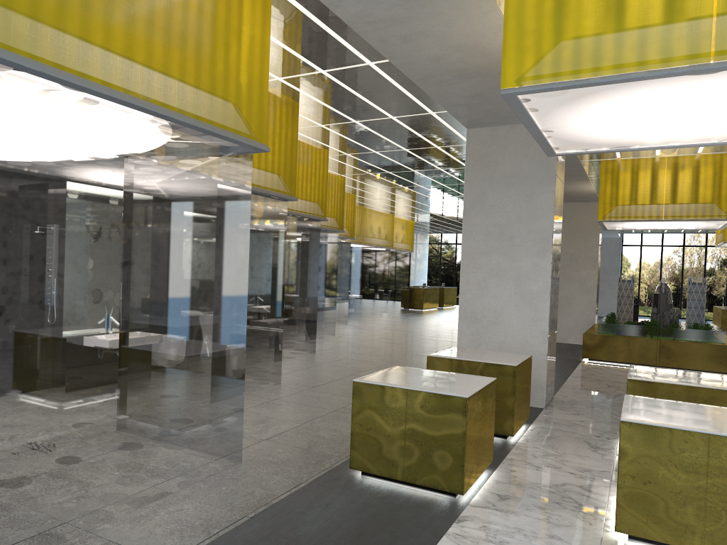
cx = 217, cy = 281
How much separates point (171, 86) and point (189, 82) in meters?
0.31

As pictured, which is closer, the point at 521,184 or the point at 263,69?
the point at 263,69

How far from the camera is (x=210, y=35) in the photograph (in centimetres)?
642

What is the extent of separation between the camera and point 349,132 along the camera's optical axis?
15.1 metres

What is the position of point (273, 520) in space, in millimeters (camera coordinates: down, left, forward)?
(2300, -544, 5832)

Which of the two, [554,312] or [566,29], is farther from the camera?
[554,312]

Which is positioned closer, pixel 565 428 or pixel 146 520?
pixel 146 520

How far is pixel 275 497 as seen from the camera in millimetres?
6422

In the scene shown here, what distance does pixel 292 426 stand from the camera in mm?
9361

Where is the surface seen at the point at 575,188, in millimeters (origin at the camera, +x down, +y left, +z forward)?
(-2995, -11531, 19436)

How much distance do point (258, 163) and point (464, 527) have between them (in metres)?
7.39

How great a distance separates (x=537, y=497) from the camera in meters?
6.72

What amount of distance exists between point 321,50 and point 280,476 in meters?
6.51

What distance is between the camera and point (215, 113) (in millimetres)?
6556

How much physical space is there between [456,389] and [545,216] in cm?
622

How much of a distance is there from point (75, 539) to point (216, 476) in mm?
2105

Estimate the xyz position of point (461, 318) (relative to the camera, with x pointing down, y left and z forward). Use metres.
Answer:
(0.74, -4.93, 12.18)

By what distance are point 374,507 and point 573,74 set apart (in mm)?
4514

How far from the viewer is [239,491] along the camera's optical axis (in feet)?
21.5

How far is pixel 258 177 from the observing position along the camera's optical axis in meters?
11.5

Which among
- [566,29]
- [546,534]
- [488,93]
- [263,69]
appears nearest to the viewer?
[566,29]

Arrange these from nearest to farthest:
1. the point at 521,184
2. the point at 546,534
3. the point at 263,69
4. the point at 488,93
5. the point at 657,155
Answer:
the point at 546,534 → the point at 263,69 → the point at 488,93 → the point at 521,184 → the point at 657,155

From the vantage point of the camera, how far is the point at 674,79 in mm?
5127
